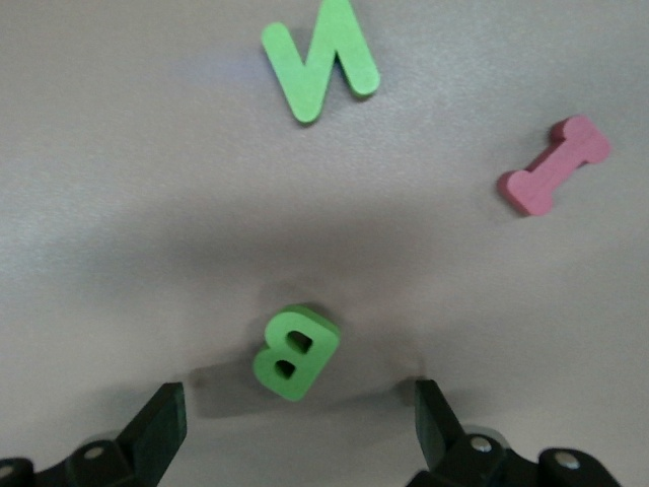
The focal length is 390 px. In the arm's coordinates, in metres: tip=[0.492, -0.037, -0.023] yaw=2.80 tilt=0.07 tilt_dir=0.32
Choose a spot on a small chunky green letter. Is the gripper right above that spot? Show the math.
Small chunky green letter: pixel (302, 339)
Spot straight below the gripper: (300, 388)
Gap right in the picture: about 0.003 m
Gap up in the picture: about 0.028 m
Picture right, in the arm's axes = (cos(yaw), sin(yaw)) = (cos(2.80), sin(2.80)) = (-0.942, 0.335)
Picture up, in the arm's axes = (-sin(yaw), cos(yaw)) = (-0.335, -0.942)
Move = gap right * picture right + gap up * picture up = 0.003 * (-0.942, 0.335) + 0.028 * (-0.335, -0.942) = (-0.012, -0.025) m
New position = tip + move = (0.492, -0.037) + (-0.012, -0.025) = (0.480, -0.062) m
Distance to move = sqrt((-0.012)^2 + (-0.025)^2) = 0.028 m
Lined up (within 0.02 m)? 0.028 >= 0.02, so no
